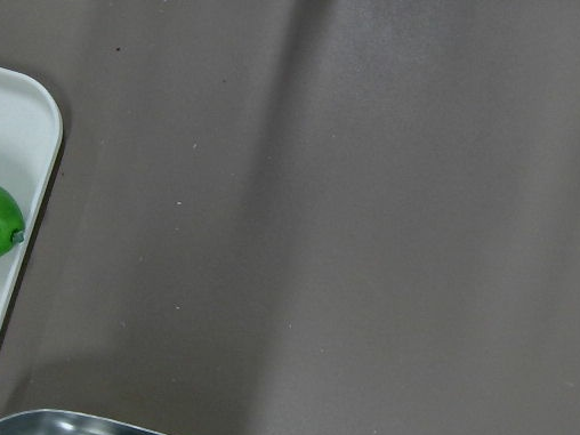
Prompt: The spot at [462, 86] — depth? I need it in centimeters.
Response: 33.5 cm

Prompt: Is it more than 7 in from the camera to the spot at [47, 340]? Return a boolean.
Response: true

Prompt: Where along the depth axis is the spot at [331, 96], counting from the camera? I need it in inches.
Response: 13.3 in

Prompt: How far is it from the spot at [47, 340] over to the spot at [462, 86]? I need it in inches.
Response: 12.0 in

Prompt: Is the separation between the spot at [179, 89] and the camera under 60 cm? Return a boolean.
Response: true

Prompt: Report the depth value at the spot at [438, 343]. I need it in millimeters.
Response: 324 mm

